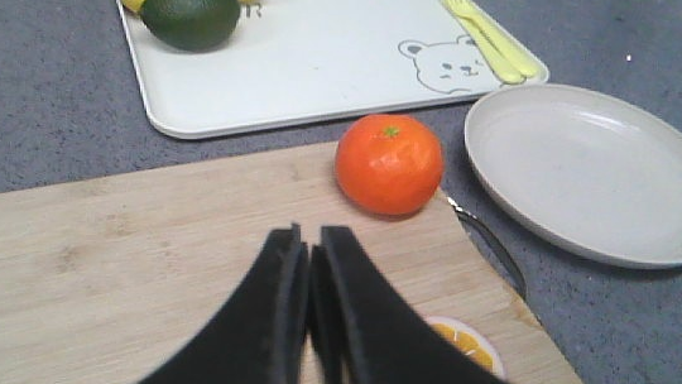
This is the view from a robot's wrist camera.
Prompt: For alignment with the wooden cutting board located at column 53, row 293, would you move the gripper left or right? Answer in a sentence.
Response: For alignment with the wooden cutting board located at column 53, row 293, the direction of travel is left.

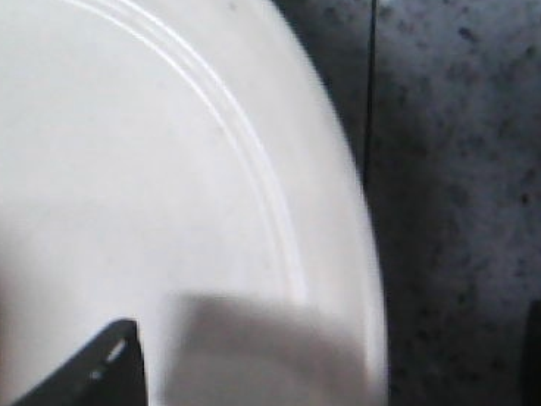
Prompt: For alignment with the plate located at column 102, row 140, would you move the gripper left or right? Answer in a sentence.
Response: For alignment with the plate located at column 102, row 140, the direction of travel is left.

